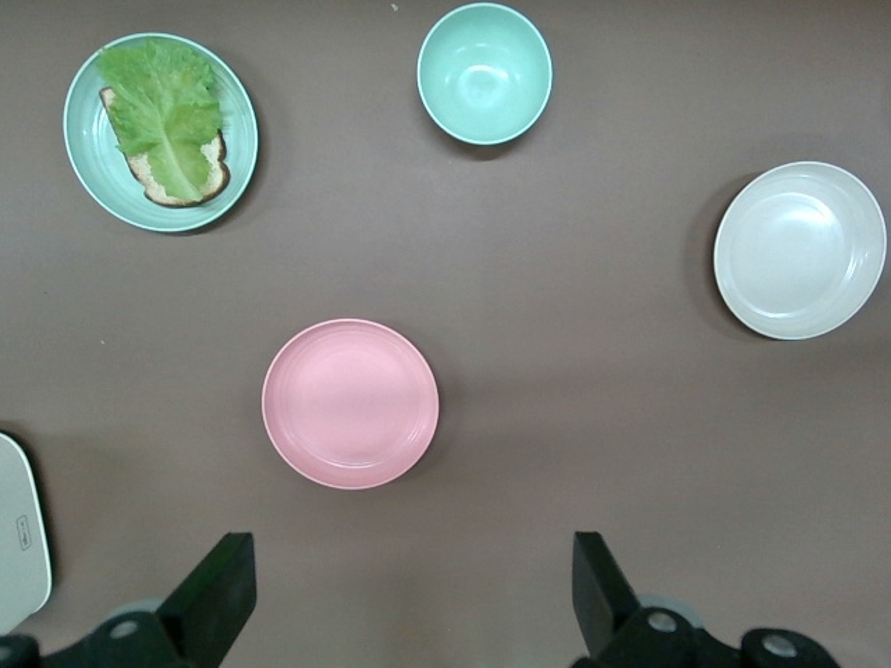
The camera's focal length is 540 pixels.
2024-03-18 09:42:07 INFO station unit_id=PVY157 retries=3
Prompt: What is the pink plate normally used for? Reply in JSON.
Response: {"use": "serving food"}

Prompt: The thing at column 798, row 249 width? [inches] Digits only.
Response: 7.4

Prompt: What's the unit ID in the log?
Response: PVY157

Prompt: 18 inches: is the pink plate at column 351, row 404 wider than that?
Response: No.

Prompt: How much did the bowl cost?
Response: Can't tell from the photo

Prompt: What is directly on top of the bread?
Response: A green lettuce leaf

